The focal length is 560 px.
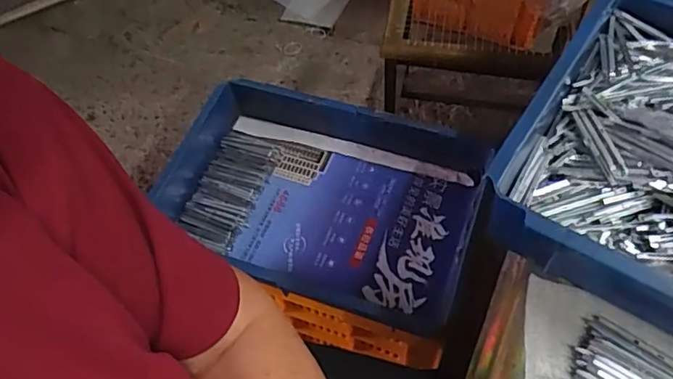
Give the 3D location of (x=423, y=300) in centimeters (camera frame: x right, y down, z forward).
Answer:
(11.1, 14.0, 71.3)

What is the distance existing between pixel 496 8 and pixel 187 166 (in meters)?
0.702

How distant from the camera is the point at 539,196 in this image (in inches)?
18.40

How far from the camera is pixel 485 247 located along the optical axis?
2.300 feet

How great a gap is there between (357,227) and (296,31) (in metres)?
0.662

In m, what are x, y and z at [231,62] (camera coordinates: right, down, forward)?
(-0.233, -0.282, 1.253)

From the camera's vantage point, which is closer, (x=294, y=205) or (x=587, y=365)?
(x=587, y=365)

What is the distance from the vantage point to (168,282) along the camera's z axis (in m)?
0.287

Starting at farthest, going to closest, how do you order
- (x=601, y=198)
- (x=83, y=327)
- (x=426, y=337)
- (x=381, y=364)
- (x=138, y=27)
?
(x=138, y=27)
(x=426, y=337)
(x=381, y=364)
(x=601, y=198)
(x=83, y=327)

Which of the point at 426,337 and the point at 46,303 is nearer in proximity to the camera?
the point at 46,303

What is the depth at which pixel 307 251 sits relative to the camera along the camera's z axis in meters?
0.758

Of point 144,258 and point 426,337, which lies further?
point 426,337

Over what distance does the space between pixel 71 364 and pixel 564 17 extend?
680 millimetres

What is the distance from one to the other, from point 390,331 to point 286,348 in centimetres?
39.5

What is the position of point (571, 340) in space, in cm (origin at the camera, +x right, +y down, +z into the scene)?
(17.5, 11.3, 41.9)

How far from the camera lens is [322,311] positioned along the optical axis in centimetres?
75.9

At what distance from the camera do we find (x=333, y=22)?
1.333 m

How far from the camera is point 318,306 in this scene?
2.466 feet

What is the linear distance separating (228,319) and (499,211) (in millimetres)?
216

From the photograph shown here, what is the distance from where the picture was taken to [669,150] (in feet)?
1.483

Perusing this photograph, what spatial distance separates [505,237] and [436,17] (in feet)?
2.939

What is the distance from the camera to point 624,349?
0.409 metres

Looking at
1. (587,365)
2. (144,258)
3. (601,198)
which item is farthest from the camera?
(601,198)
